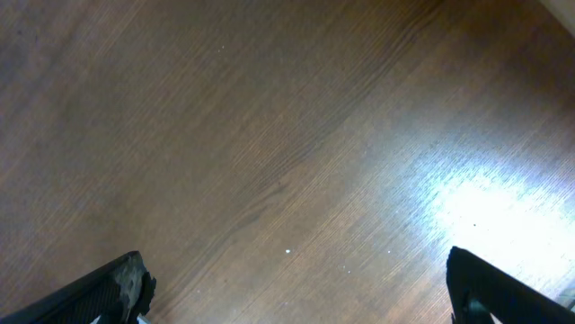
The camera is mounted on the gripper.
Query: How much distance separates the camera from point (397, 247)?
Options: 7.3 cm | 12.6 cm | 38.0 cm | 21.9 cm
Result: 38.0 cm
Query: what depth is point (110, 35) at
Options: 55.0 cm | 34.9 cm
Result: 34.9 cm
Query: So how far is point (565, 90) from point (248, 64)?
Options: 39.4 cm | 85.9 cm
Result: 39.4 cm
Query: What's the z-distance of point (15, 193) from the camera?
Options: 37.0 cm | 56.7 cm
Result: 37.0 cm
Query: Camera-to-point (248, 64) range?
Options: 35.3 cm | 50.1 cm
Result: 35.3 cm
